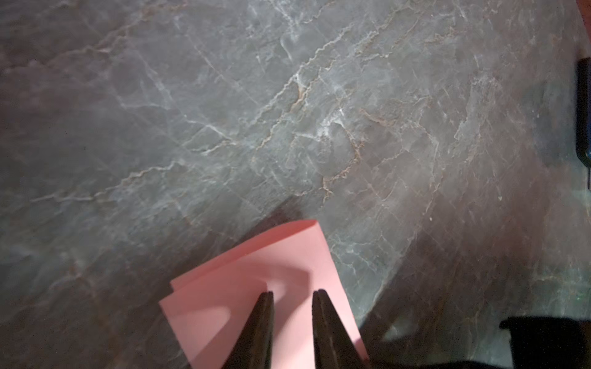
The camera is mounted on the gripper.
Operator: What is the lateral distance, with direction, from the gripper tips to the pink sheet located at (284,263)? (in cm)
Robot: Left: 0.4 centimetres
Operator: Up or down in my own frame, to aim at the pink sheet?
Robot: Up
